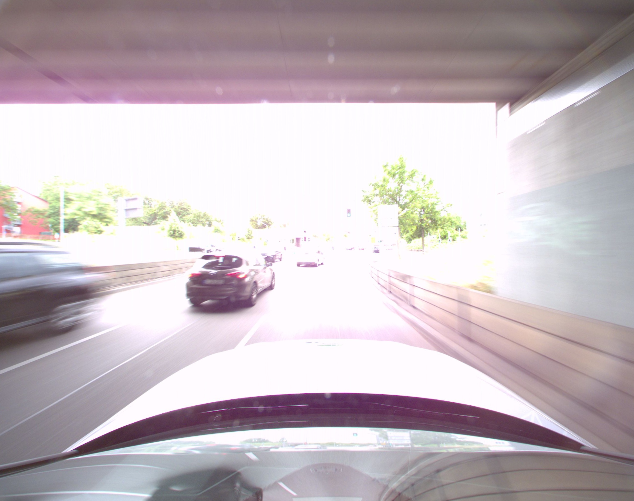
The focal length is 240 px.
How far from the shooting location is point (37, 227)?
61.3 meters

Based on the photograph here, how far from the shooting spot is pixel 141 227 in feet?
195

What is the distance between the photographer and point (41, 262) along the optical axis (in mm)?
4147

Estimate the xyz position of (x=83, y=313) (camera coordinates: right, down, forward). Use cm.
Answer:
(-480, 128, 479)

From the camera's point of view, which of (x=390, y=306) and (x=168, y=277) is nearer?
(x=390, y=306)

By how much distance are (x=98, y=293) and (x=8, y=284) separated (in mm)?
1494

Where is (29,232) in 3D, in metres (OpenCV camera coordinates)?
(-74.15, -4.26, 60.33)

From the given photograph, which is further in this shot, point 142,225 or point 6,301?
point 142,225

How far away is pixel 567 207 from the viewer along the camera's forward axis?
4.44 m

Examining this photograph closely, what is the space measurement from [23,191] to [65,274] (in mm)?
90259

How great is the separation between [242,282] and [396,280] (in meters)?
4.41

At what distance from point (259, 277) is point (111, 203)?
1809 centimetres

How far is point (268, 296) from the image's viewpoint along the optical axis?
7.84 metres

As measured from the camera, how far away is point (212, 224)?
7887cm

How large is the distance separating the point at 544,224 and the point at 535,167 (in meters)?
1.24

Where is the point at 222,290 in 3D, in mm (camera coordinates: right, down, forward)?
(-2375, 975, 5721)

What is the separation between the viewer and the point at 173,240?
189 ft

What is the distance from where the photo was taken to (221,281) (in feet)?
19.2

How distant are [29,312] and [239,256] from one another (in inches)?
144

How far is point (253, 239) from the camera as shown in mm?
65927

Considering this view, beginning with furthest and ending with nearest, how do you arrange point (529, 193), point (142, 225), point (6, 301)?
point (142, 225)
point (529, 193)
point (6, 301)

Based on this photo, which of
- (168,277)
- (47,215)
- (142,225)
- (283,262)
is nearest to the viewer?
(168,277)

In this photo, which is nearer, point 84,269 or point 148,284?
point 84,269
